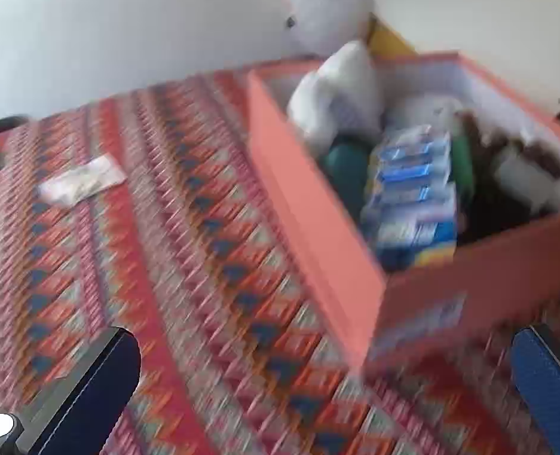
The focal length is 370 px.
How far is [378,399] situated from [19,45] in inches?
35.97

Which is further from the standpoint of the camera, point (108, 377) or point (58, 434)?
point (108, 377)

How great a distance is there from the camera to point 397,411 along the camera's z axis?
30.0cm

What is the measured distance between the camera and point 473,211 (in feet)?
1.138

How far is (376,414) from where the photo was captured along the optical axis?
301mm

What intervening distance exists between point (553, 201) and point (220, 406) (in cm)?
40.7

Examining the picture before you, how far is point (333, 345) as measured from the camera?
356 millimetres

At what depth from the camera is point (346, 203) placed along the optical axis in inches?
13.53

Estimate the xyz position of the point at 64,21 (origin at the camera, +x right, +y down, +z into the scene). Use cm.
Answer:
(-48.4, -42.2, 61.7)

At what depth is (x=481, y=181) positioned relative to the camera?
362mm

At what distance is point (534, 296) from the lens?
1.123ft

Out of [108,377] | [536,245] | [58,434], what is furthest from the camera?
[536,245]

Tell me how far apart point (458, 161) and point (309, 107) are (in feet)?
0.542

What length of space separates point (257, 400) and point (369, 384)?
10.5 centimetres

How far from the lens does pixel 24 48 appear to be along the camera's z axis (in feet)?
2.009

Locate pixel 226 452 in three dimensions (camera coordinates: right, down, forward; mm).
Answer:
(-51, 197, 281)

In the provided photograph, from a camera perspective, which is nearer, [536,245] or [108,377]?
[108,377]

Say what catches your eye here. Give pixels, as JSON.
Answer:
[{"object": "blue packets", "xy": [412, 199]}, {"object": "orange box", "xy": [501, 270]}]
